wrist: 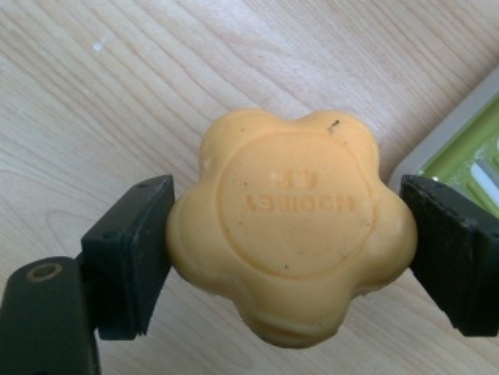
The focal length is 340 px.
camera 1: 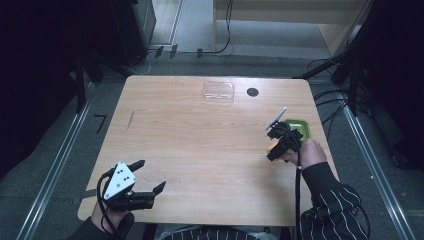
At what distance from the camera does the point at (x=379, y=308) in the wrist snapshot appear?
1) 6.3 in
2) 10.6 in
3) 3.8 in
1) 6.3 in
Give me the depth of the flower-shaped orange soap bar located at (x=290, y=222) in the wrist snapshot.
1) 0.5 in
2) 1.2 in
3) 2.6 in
3) 2.6 in
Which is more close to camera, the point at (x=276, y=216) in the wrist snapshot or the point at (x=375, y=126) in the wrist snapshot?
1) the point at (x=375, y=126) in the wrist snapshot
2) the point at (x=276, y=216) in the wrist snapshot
2) the point at (x=276, y=216) in the wrist snapshot
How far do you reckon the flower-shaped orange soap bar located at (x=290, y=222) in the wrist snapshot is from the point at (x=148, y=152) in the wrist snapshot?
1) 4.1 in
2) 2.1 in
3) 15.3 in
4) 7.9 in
1) 4.1 in
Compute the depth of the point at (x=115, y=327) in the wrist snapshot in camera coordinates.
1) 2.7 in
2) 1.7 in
1) 2.7 in
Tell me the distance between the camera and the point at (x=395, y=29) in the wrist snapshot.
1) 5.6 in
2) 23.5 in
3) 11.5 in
1) 5.6 in
